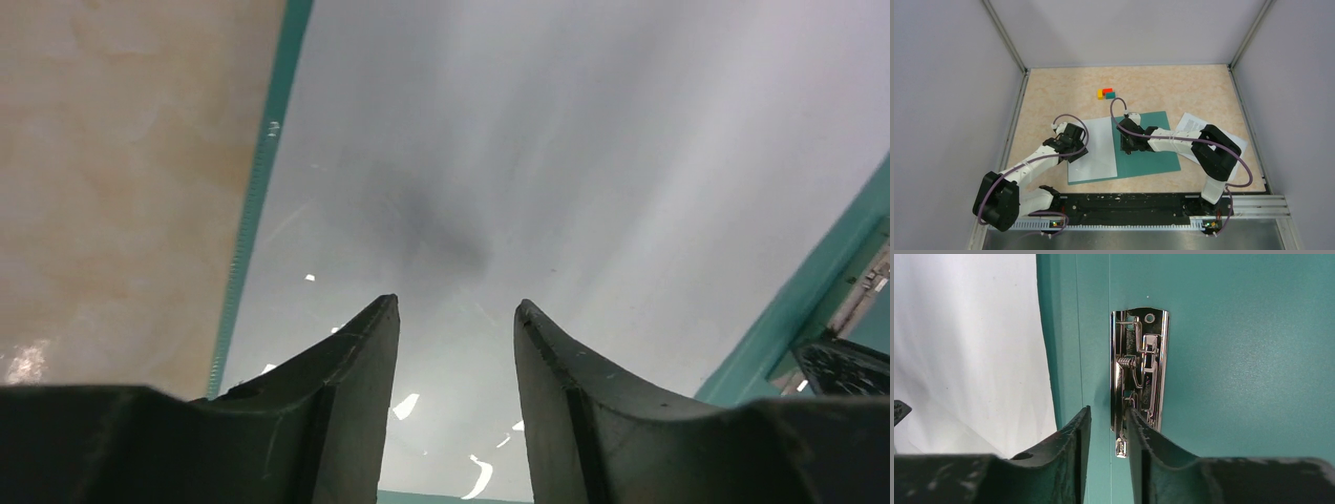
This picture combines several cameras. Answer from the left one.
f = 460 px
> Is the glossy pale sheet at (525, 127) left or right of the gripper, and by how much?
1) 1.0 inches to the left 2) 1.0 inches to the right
2)
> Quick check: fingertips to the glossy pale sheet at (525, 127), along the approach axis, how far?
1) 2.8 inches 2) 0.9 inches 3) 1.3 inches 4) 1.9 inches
4)
